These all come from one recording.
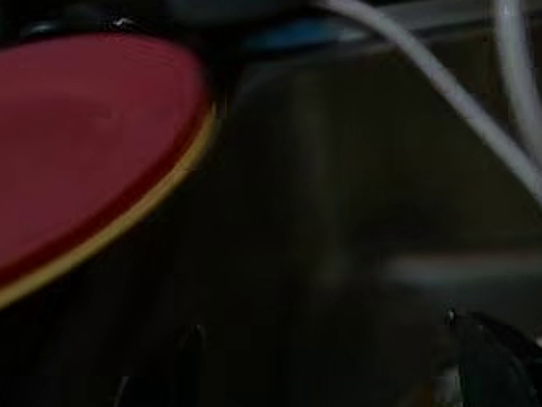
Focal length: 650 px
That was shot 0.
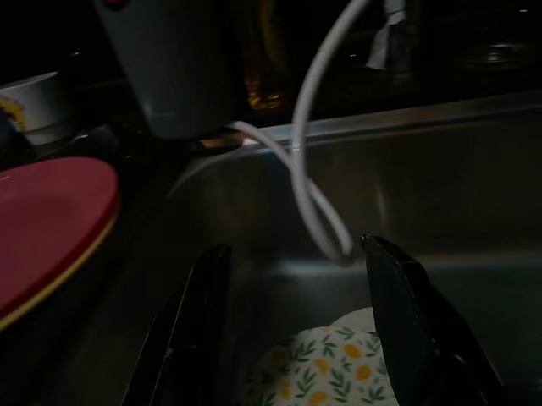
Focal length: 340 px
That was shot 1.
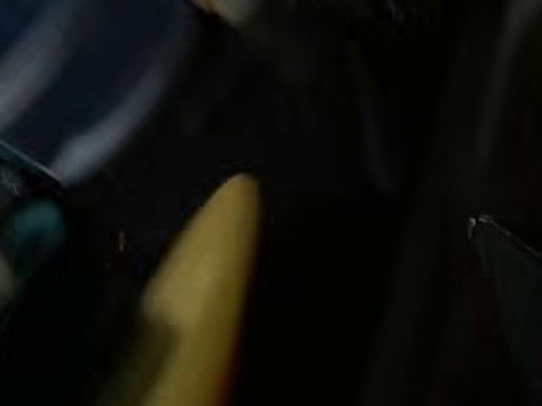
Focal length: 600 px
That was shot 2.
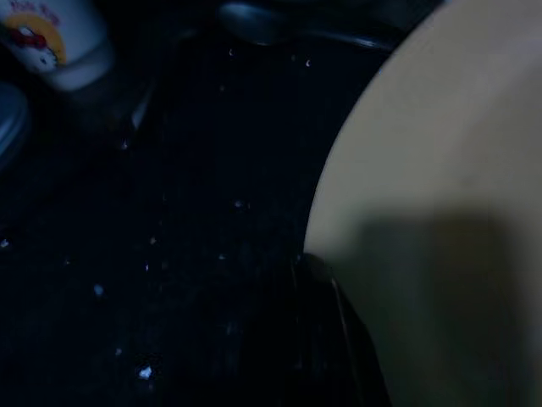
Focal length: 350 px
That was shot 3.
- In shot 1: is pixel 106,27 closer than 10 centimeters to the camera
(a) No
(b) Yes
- a
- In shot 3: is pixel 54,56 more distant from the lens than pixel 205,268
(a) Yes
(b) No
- a
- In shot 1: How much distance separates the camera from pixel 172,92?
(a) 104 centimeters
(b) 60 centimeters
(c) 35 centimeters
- c
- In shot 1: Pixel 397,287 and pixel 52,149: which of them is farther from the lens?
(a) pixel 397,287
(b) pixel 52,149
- b
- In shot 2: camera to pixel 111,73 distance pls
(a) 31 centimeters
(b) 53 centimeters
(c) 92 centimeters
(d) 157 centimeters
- b
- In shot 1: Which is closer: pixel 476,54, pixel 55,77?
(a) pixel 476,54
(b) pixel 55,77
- a
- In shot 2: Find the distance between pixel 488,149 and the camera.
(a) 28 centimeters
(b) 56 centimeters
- a
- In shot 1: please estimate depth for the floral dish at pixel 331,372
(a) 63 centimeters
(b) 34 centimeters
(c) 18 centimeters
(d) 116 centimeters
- b
